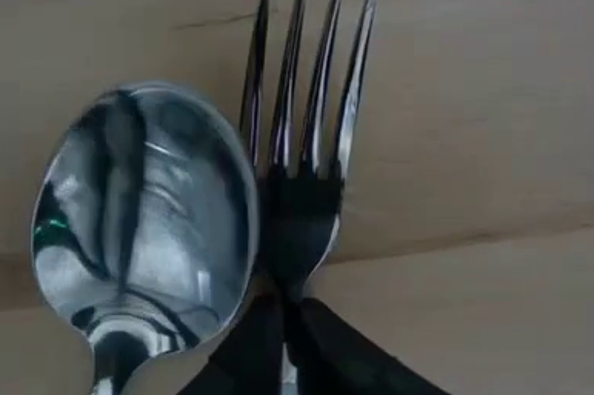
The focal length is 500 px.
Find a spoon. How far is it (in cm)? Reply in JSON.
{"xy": [143, 240], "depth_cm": 9.2}
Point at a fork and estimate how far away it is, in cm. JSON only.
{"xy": [300, 195], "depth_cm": 9.7}
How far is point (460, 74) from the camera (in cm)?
9.3
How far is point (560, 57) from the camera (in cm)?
9.2
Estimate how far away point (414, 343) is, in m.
0.116
